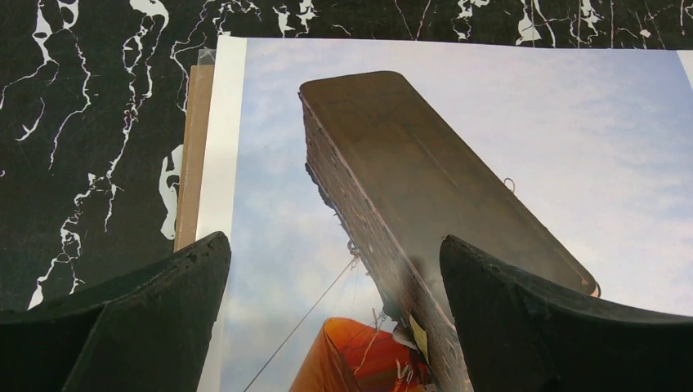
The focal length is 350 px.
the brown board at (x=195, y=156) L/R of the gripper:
left
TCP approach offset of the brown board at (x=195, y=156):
55 millimetres
